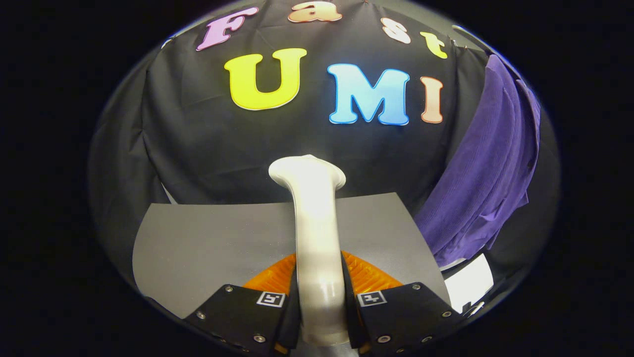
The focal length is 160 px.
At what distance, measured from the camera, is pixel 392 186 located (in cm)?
80.3

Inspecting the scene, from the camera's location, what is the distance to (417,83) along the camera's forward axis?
46.5cm

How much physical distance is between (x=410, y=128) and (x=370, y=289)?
2.422 feet

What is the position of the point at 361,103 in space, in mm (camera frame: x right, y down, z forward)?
(155, -338, 538)

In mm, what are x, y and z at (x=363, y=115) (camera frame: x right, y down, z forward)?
(166, -291, 567)

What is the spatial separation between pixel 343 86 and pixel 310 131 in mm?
241

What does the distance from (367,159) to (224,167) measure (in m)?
0.619

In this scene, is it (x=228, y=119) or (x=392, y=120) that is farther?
(x=392, y=120)

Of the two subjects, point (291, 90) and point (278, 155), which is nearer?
point (291, 90)

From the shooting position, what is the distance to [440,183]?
0.750 ft

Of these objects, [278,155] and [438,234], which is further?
[278,155]

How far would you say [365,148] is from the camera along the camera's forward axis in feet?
2.132

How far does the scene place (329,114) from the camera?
55.4 centimetres

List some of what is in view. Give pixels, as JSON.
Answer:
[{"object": "purple garment", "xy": [488, 173]}, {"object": "grey mat", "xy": [207, 248]}, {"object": "white garment steamer", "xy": [313, 233]}]

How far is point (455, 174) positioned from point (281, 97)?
55.9 centimetres

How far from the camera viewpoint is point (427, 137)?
0.644m

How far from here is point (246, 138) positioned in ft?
1.742

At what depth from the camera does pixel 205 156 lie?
1.690ft
